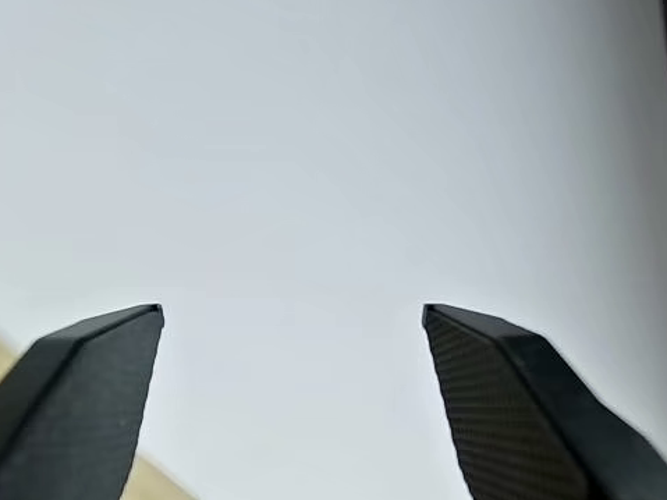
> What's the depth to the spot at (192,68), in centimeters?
58.5 cm
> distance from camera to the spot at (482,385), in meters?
0.078 m
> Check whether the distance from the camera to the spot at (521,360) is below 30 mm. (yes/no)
no
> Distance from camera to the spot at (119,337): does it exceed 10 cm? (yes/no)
no
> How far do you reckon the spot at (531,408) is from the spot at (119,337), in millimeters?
72 mm
